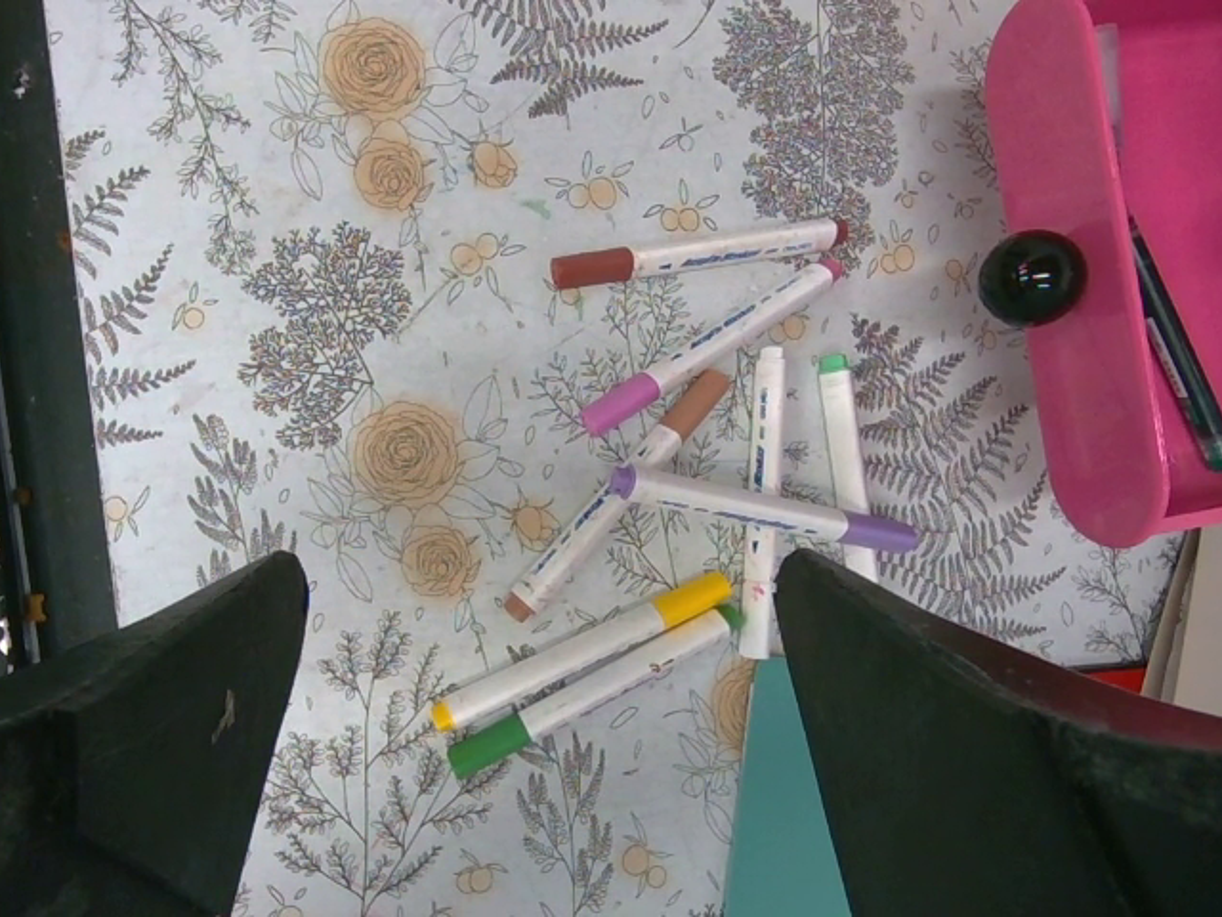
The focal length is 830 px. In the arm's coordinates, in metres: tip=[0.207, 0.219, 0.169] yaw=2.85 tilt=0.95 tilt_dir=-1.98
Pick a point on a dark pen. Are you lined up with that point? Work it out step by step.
Dark pen: pixel (1180, 352)
Going straight down, the gripper lands at: (471, 544)
Error right in the picture ~ 0.235 m
Error up in the picture ~ 0.065 m
Picture right, in the arm's axes = (cos(yaw), sin(yaw)) = (cos(2.85), sin(2.85)) = (-0.958, 0.287)
Picture up, in the arm's axes = (-sin(yaw), cos(yaw)) = (-0.287, -0.958)
Move = error right * picture right + error up * picture up = 0.235 * (-0.958, 0.287) + 0.065 * (-0.287, -0.958) = (-0.244, 0.005) m
Goal = tip + move = (0.207, 0.219) + (-0.244, 0.005) = (-0.037, 0.224) m
Distance to move = sqrt((-0.244)**2 + 0.005**2) = 0.244 m
Lined up (within 0.02 m)? 0.244 >= 0.02, so no
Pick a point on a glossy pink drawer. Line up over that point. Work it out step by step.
Glossy pink drawer: pixel (1064, 383)
Going straight down, the gripper lands at: (471, 544)
Error right in the picture ~ 0.191 m
Error up in the picture ~ 0.054 m
Picture right, in the arm's axes = (cos(yaw), sin(yaw)) = (cos(2.85), sin(2.85)) = (-0.958, 0.287)
Picture up, in the arm's axes = (-sin(yaw), cos(yaw)) = (-0.287, -0.958)
Move = error right * picture right + error up * picture up = 0.191 * (-0.958, 0.287) + 0.054 * (-0.287, -0.958) = (-0.198, 0.003) m
Goal = tip + move = (0.207, 0.219) + (-0.198, 0.003) = (0.009, 0.222) m
Distance to move = sqrt((-0.198)**2 + 0.003**2) = 0.198 m
Lined up before the move (within 0.02 m)? 0.198 >= 0.02, so no
